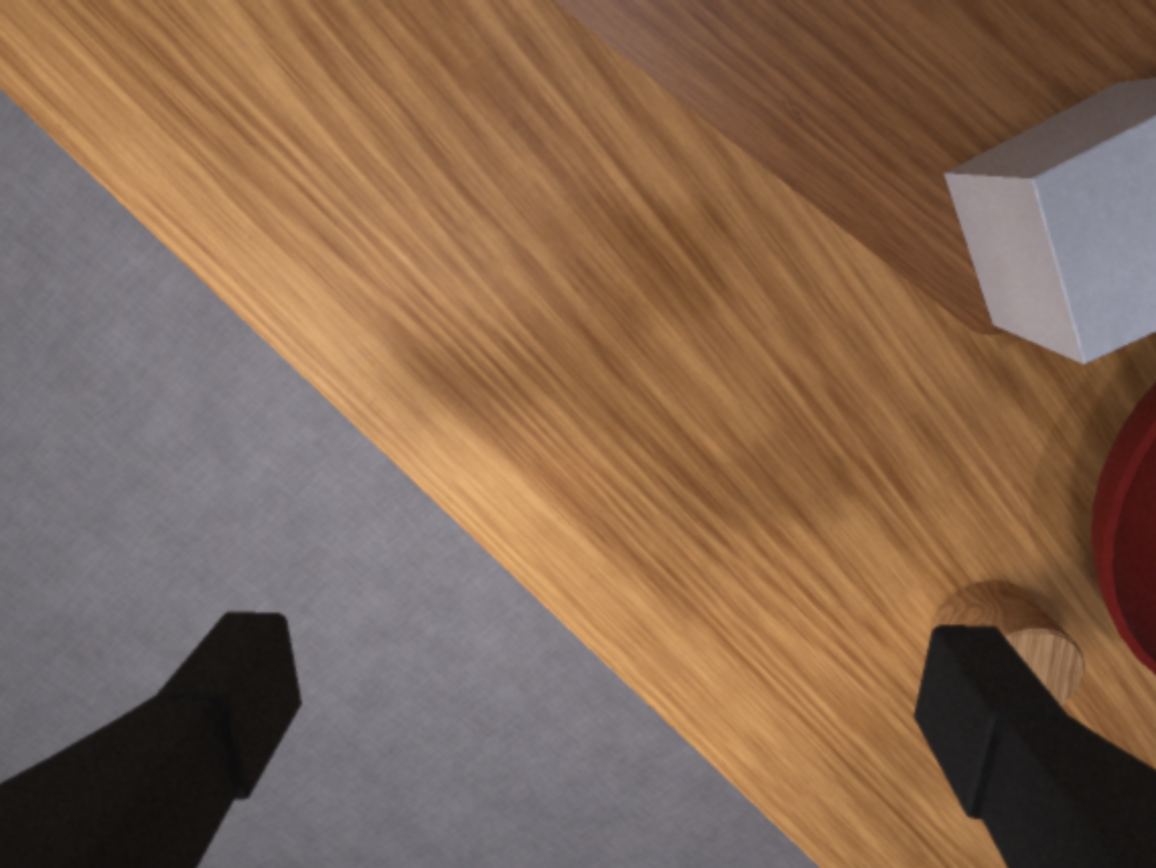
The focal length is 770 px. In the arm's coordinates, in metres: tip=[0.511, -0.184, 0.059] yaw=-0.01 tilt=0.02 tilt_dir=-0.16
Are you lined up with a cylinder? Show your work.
Cylinder: at (1021, 629)
Spot straight below the gripper: (599, 383)
Gap right in the picture ≈ 0.139 m
Gap up in the picture ≈ -0.073 m
Picture right, in the arm's axes = (cos(yaw), sin(yaw)) = (cos(-0.01), sin(-0.01)) = (1.000, -0.010)
Picture up, in the arm's axes = (-sin(yaw), cos(yaw)) = (0.010, 1.000)
Move = gap right × picture right + gap up × picture up = 0.139 × (1.000, -0.010) + (-0.073) × (0.010, 1.000) = (0.138, -0.074) m
New position = tip + move = (0.511, -0.184) + (0.138, -0.074) = (0.649, -0.258) m
Length of the move = √(0.138² + (-0.074)²) = 0.157 m
Lined up (within 0.02 m)? 0.157 ≥ 0.02, so no
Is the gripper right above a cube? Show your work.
Cube: at (1108, 215)
Spot straight below the gripper: (599, 383)
Gap right in the picture ≈ 0.120 m
Gap up in the picture ≈ 0.057 m
Picture right, in the arm's axes = (cos(yaw), sin(yaw)) = (cos(-0.01), sin(-0.01)) = (1.000, -0.010)
Picture up, in the arm's axes = (-sin(yaw), cos(yaw)) = (0.010, 1.000)
Move = gap right × picture right + gap up × picture up = 0.120 × (1.000, -0.010) + 0.057 × (0.010, 1.000) = (0.121, 0.056) m
New position = tip + move = (0.511, -0.184) + (0.121, 0.056) = (0.632, -0.128) m
Length of the move = √(0.121² + 0.056²) = 0.133 m
Lined up (within 0.02 m)? 0.133 ≥ 0.02, so no
